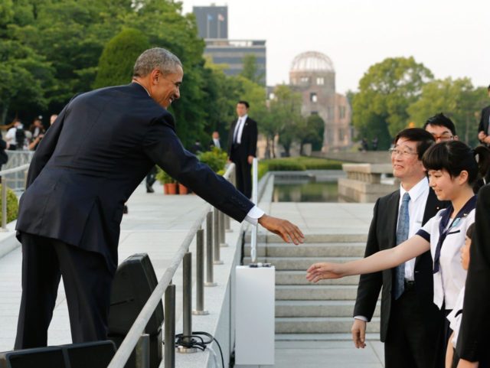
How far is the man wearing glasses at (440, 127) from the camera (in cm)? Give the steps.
Opposite edges: (433, 115), (456, 139)
Actual size ≈ 22.5 cm
Apparent size = √((456 - 433)² + (139 - 115)²) = 33 px
Focal length ≈ 940 px
Distance = focal length · actual size / apparent size = 940 · 22.5 / 33 = 640.9 cm
